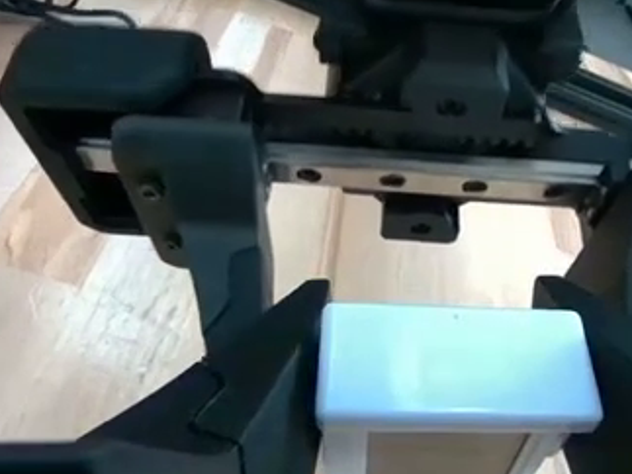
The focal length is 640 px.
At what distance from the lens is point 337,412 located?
0.278 ft

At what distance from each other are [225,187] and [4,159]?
0.200m

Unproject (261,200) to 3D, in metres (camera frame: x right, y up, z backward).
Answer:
(-0.012, 0.008, -0.142)

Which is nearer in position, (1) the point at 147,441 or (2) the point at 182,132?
(1) the point at 147,441

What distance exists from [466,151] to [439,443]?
8.1 centimetres

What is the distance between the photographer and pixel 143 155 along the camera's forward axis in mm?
135

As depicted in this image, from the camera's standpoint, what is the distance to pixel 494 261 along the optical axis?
0.356 meters

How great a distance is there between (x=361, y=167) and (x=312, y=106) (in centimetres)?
1.9

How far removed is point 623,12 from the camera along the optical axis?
3.602 metres

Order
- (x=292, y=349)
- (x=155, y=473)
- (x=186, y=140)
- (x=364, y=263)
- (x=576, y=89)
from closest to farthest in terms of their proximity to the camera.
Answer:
(x=155, y=473), (x=292, y=349), (x=186, y=140), (x=364, y=263), (x=576, y=89)

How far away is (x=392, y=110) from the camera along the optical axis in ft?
0.487

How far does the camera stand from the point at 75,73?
0.455ft

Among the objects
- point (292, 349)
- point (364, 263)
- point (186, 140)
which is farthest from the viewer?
point (364, 263)

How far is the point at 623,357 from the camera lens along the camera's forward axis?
0.073 metres

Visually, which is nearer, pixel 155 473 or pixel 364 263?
pixel 155 473

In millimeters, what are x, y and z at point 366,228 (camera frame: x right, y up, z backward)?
(28, 5, -342)

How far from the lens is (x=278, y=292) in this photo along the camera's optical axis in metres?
0.291

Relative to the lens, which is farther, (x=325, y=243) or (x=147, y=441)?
(x=325, y=243)

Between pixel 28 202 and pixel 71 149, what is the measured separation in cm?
14.4

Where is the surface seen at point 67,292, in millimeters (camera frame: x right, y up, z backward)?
(-94, -21, -258)

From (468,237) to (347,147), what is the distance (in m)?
0.228

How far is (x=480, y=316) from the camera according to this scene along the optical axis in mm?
91

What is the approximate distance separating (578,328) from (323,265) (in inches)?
9.10
